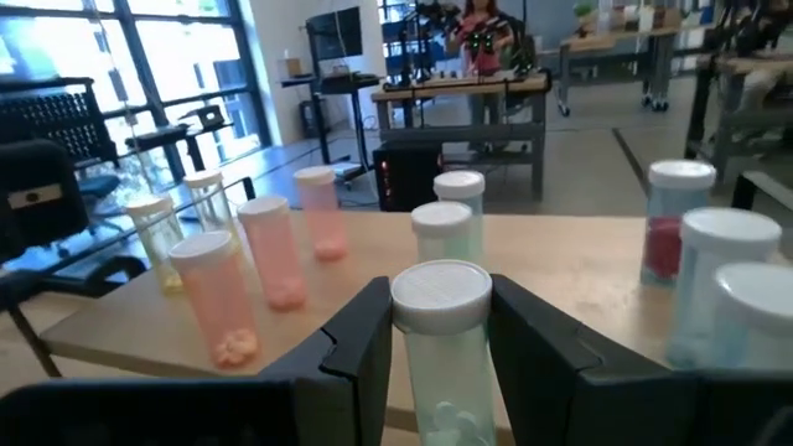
Q1. How far is it from the white cap seen at column 441, row 289 over to the pink white-capped medicine bottle seen at column 315, row 179? A rough figure will do.
A1. 18 centimetres

Q2. Estimate the physical length of the pink white-capped medicine bottle seen at column 315, row 179 from the picture. A rough figure will do.
A2. 7 centimetres

Q3. would the pink white-capped medicine bottle seen at column 315, row 179 be more than 5.3 centimetres across
A3. No

Q4. Which is the more distant of the white cap seen at column 441, row 289 and the pink white-capped medicine bottle seen at column 315, row 179?
A4. The pink white-capped medicine bottle

